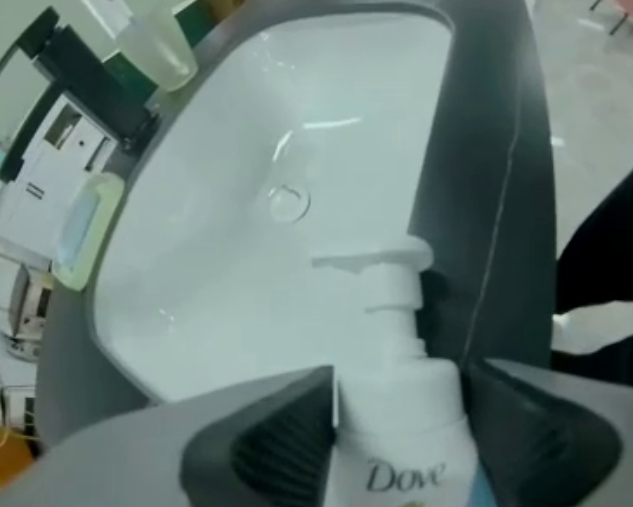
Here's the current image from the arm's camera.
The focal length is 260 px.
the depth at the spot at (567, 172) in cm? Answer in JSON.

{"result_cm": 80.4}

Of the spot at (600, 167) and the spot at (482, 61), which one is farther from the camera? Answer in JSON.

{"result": "spot at (600, 167)"}

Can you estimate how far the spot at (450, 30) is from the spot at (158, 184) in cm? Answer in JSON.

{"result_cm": 34.5}

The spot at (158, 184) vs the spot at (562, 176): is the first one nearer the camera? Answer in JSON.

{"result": true}

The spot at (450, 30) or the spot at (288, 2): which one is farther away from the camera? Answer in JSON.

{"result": "spot at (288, 2)"}

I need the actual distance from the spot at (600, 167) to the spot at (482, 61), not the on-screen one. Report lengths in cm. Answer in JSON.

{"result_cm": 132.6}

